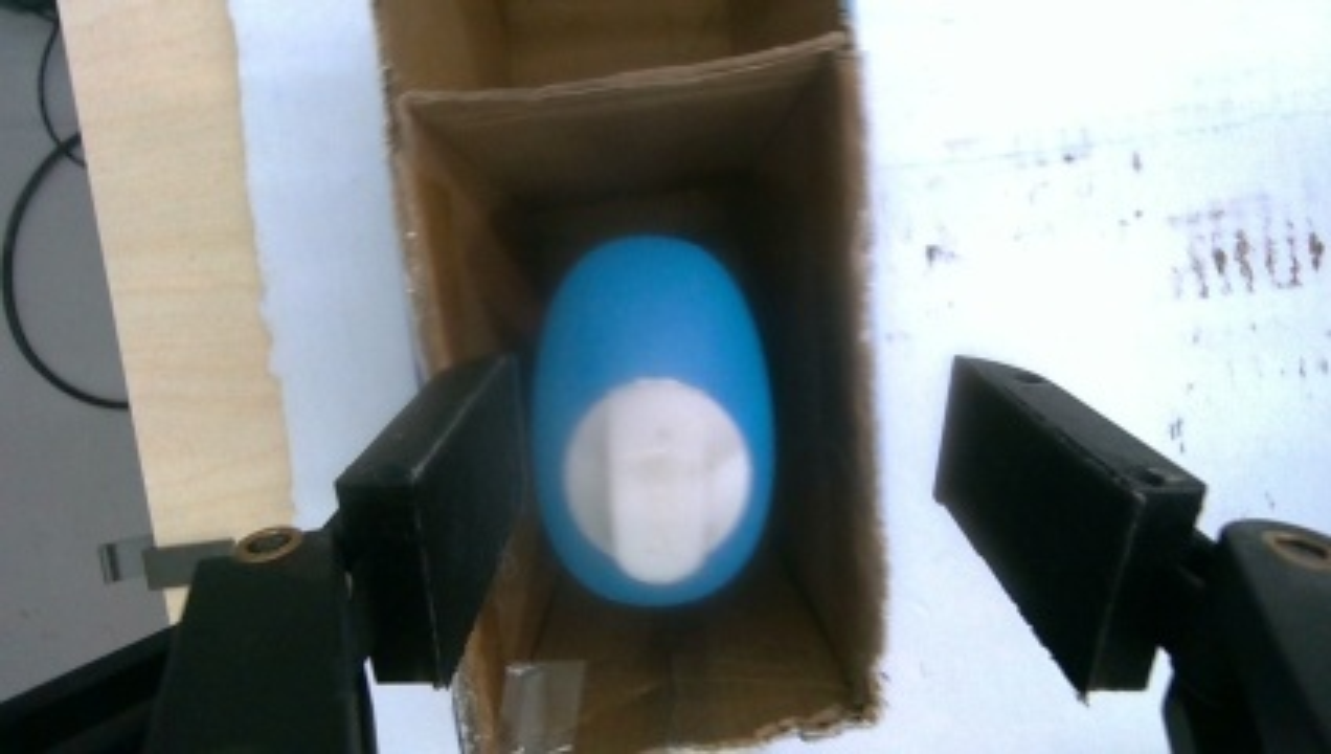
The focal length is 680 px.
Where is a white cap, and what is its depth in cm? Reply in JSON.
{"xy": [657, 463], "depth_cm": 12.7}
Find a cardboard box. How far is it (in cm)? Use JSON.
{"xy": [604, 117], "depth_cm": 16.3}
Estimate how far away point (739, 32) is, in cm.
28.1
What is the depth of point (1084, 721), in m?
0.330
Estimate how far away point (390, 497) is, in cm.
7.0
